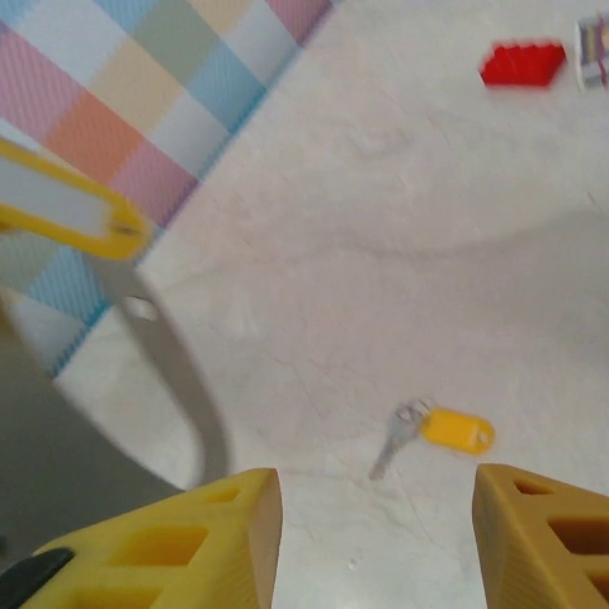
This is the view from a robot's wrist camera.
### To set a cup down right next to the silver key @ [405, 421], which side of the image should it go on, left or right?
Right

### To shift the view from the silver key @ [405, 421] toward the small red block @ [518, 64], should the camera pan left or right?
Right

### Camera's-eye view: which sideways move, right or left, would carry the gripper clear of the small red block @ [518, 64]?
Left

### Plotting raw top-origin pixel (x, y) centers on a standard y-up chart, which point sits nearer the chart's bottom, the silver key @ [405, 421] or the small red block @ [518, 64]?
The small red block

